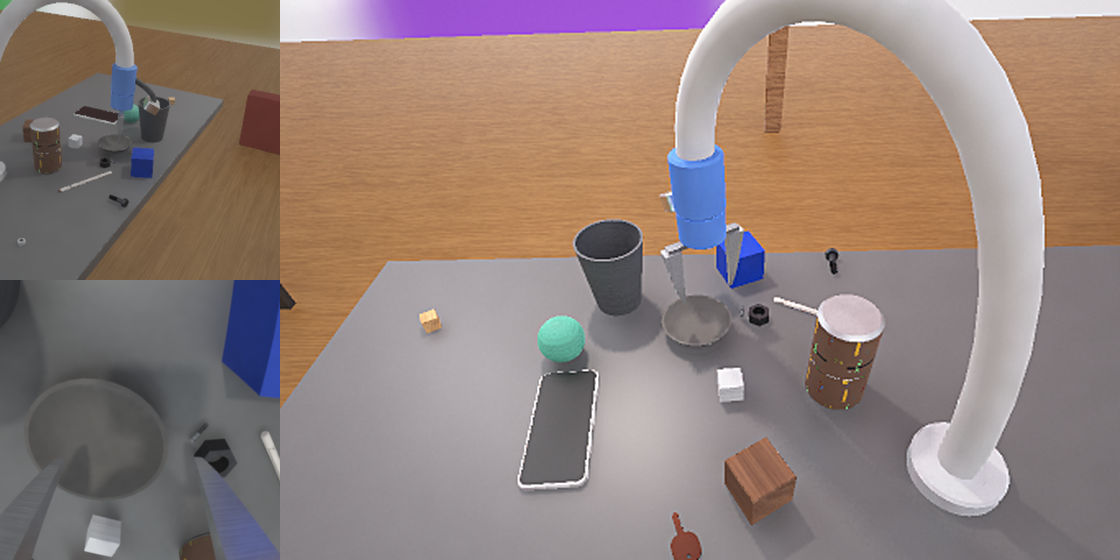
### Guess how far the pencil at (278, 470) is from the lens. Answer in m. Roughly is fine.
About 0.17m.

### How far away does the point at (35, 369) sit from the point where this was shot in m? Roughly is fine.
Close to 0.13m.

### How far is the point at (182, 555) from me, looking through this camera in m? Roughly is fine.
Depth: 0.21m.

